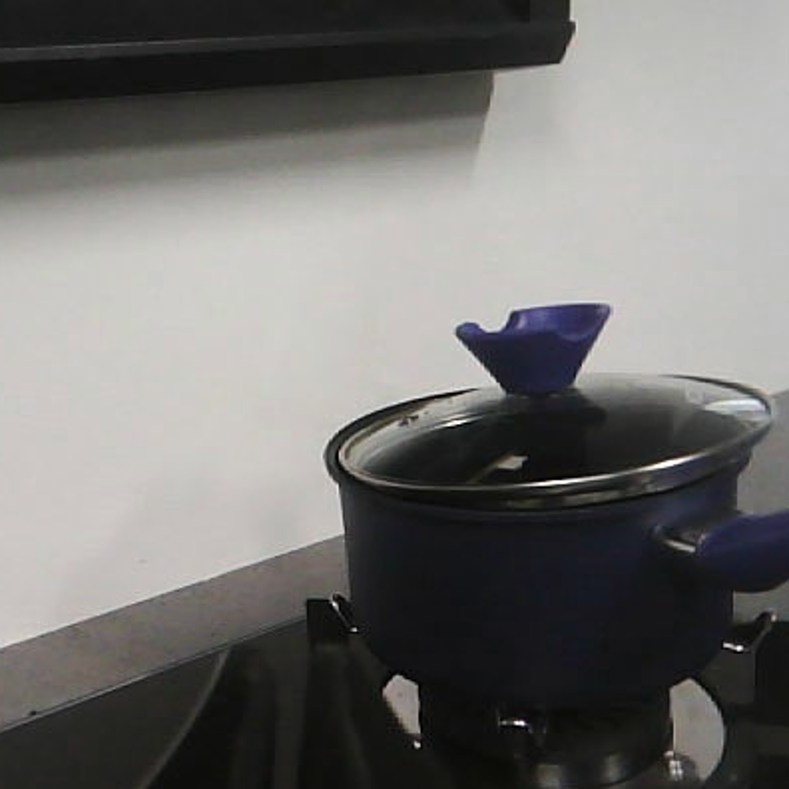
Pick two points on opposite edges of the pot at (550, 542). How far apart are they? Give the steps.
Actual span ≈ 14.9 cm
Edge pixels: (595, 303), (663, 688)
Apparent span = √((663 − 595)² + (688 − 303)²) = 391 px
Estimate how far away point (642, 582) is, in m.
0.336
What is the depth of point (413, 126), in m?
0.648
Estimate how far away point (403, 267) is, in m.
0.667
